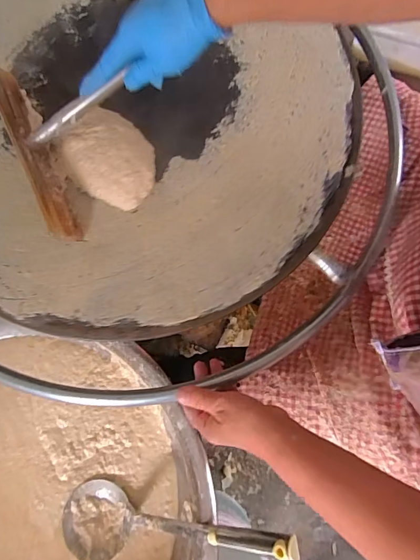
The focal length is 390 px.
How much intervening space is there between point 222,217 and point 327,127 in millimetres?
176

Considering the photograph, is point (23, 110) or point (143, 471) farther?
point (143, 471)

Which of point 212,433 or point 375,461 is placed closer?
point 212,433

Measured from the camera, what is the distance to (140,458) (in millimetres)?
667

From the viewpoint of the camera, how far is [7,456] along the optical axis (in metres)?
0.659

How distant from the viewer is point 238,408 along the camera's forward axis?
0.410 meters

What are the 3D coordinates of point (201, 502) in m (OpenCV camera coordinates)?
(-0.013, 0.281, 0.558)

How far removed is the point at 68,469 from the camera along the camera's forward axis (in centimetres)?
66.0

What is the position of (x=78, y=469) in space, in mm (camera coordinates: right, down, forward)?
(-210, 287, 661)

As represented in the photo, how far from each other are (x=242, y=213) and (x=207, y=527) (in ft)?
1.306

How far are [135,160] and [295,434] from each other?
1.079ft

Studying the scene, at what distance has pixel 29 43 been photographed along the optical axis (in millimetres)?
473

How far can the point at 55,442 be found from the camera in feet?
2.181

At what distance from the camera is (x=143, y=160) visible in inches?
17.01

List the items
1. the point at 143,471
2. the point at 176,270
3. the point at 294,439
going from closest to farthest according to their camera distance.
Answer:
the point at 294,439, the point at 176,270, the point at 143,471

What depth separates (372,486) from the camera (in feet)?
1.175

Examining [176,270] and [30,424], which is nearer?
[176,270]

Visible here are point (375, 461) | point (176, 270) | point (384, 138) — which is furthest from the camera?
point (384, 138)

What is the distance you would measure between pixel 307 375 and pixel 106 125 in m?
0.392

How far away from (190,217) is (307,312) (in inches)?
10.01

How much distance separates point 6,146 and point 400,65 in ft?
2.418

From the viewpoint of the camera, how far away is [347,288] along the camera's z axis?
475mm

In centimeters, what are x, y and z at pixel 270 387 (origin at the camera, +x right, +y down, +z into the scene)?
(7.5, 12.7, 51.9)
